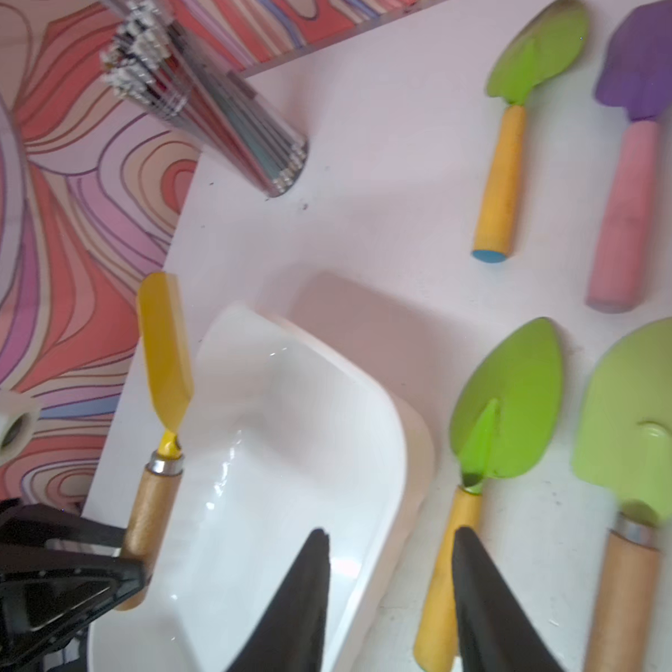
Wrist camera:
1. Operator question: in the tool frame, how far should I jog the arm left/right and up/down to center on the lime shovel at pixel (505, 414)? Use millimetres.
You'd move 70 mm right and 54 mm down.
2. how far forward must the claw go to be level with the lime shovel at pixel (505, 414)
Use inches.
4.8 in or so.
